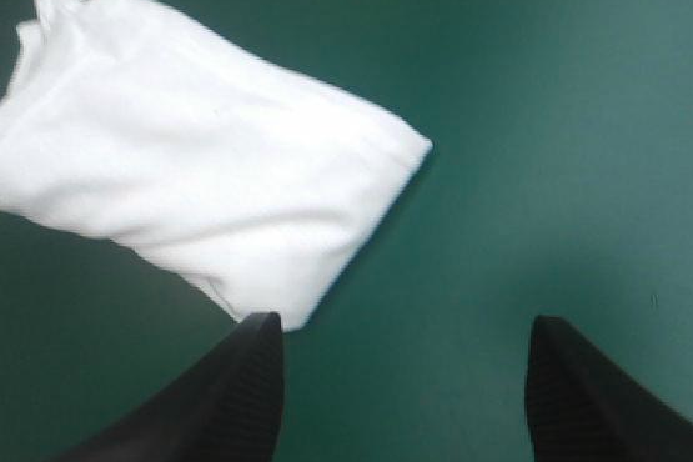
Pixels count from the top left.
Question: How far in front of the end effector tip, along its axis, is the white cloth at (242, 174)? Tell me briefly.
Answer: 8.0 inches.

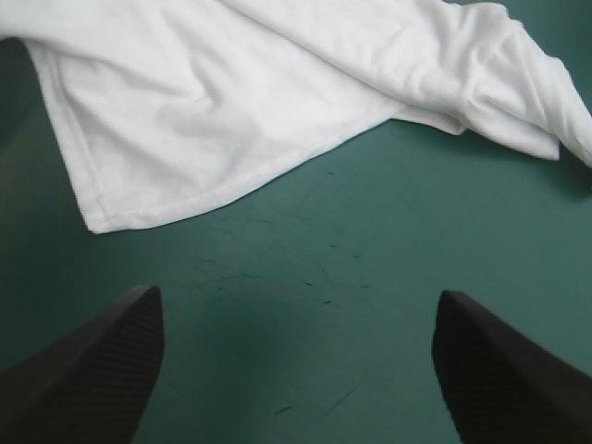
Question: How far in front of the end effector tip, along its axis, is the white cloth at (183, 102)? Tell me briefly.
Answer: 10.2 inches.

